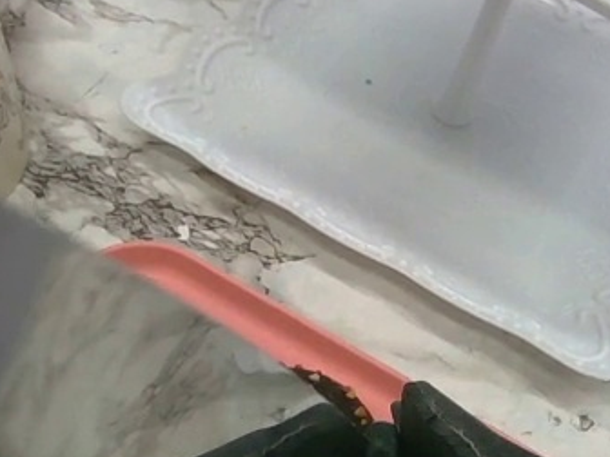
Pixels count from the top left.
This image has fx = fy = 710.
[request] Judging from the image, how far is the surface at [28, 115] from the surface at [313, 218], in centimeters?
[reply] 15.4 centimeters
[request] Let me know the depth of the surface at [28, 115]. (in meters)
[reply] 0.350 meters
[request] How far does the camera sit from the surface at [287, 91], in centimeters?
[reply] 37.4 centimeters
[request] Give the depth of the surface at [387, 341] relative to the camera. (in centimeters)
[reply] 29.3 centimeters
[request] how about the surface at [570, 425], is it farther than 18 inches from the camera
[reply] No
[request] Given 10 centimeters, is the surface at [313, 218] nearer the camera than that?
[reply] No
